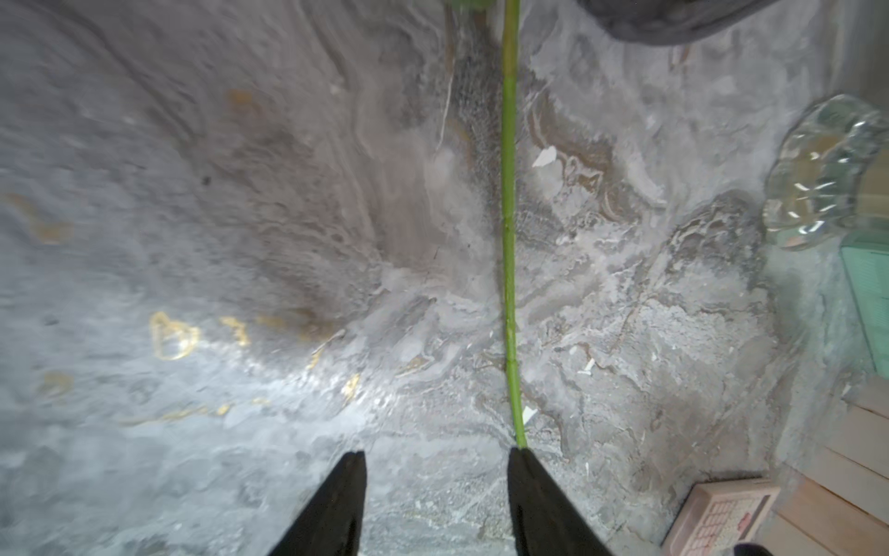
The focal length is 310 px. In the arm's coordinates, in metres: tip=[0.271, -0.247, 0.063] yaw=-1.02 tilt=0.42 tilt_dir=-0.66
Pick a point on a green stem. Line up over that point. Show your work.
Green stem: pixel (510, 18)
Where the gripper would land: (393, 369)
Offset right in the picture: about 0.050 m
Offset up in the picture: about 0.129 m
Picture right, in the arm's axes = (cos(yaw), sin(yaw)) = (cos(-1.02), sin(-1.02)) = (0.523, -0.852)
Picture up, in the arm's axes = (-sin(yaw), cos(yaw)) = (0.852, 0.523)
Move = offset right * picture right + offset up * picture up = 0.050 * (0.523, -0.852) + 0.129 * (0.852, 0.523) = (0.136, 0.025) m
Goal = tip + move = (0.271, -0.247) + (0.136, 0.025) = (0.407, -0.222) m
Length of the move = sqrt(0.136^2 + 0.025^2) = 0.138 m
Already lined up (within 0.02 m)? 0.138 >= 0.02, so no
